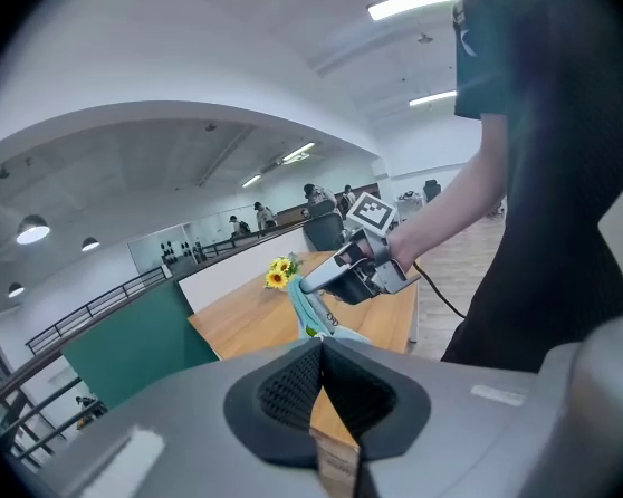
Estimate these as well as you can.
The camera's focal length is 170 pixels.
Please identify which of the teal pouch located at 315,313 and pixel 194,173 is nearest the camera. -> The teal pouch located at 315,313.
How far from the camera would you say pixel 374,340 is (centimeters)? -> I'd estimate 38.6 cm.
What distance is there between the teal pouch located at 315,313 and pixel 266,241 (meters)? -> I'd say 1.103 m.
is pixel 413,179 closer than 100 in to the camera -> no
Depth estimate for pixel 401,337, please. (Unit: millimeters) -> About 361 mm.
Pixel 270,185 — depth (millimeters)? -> Estimated at 5709 mm.
